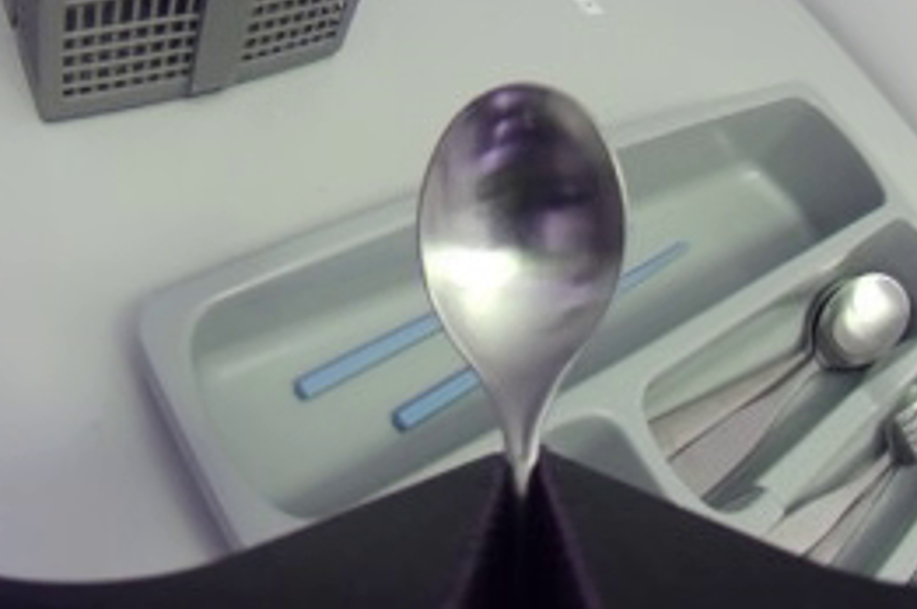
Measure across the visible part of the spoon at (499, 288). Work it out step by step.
Real span ≈ 2.4 cm
Edge pixels: (428, 288), (617, 288)
Span in pixels = 617 - 428 = 189 px
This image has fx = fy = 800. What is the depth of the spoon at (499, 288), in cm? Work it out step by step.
Distance = focal length · real span / span in pixels = 800 · 2.4 / 189 = 10.2 cm
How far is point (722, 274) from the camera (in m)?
0.378
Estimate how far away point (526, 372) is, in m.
0.100
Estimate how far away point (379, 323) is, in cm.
28.0
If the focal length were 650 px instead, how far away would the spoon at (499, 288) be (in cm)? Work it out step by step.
Distance = focal length · real span / span in pixels = 650 · 2.4 / 189 = 8.3 cm
